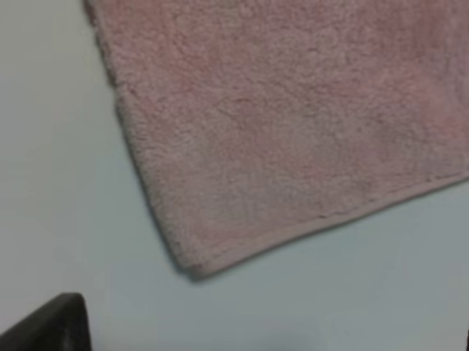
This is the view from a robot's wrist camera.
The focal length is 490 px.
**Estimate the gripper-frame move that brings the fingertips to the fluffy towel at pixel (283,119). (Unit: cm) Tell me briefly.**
0.5 centimetres right, 2.9 centimetres up and 9.7 centimetres forward, gripper frame.

